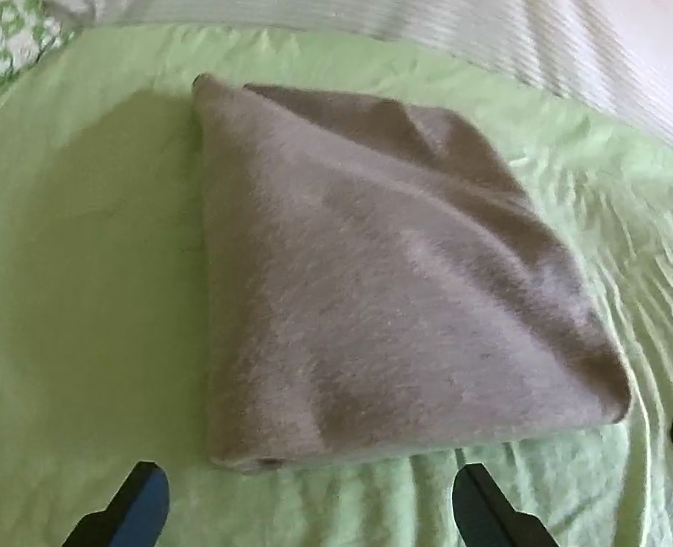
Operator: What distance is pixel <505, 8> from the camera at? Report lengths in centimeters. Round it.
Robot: About 43 centimeters
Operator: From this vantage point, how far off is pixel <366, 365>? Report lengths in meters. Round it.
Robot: About 0.20 meters
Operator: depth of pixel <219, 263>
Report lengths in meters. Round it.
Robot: About 0.22 meters
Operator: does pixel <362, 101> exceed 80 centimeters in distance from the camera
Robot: No
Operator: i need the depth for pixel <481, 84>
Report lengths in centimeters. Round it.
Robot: About 48 centimeters
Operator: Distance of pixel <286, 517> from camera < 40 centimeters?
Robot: Yes
